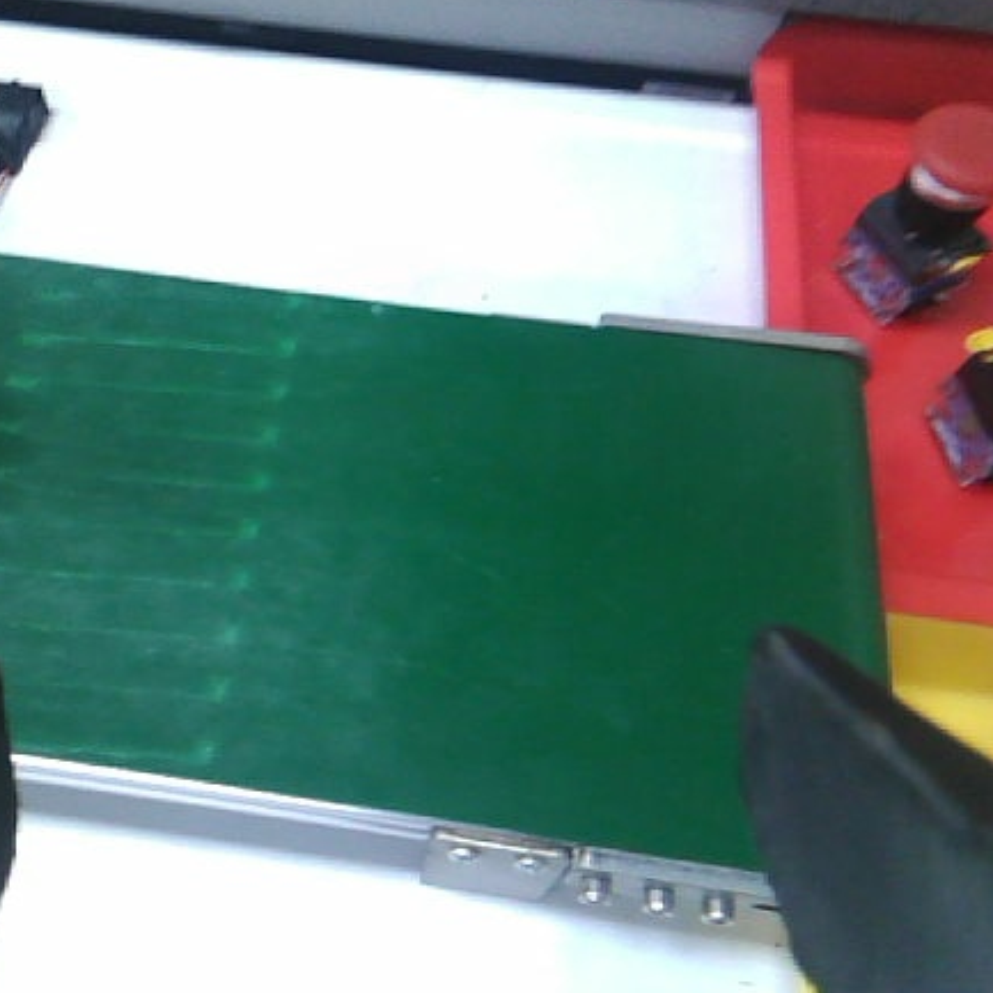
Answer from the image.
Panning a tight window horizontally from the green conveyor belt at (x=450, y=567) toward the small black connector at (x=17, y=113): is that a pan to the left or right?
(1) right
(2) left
(2) left
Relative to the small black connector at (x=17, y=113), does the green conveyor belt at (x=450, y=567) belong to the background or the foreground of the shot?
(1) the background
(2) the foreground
(2) the foreground
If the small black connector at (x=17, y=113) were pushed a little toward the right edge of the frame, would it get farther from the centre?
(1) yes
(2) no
(2) no
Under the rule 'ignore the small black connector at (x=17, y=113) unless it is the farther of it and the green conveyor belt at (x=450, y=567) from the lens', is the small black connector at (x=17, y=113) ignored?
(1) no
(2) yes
(1) no
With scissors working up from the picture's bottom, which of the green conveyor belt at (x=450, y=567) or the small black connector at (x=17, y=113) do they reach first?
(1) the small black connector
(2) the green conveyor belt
(2) the green conveyor belt
